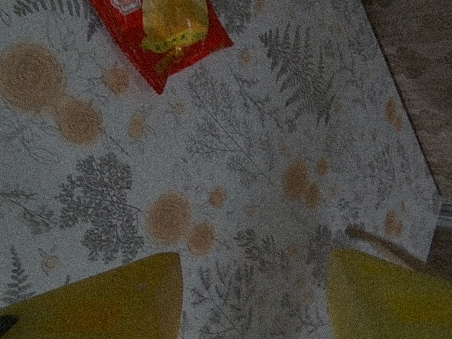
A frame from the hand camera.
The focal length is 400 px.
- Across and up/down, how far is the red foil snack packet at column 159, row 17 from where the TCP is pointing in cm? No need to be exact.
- left 7cm, up 1cm
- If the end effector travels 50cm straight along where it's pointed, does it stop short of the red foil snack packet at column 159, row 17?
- nope
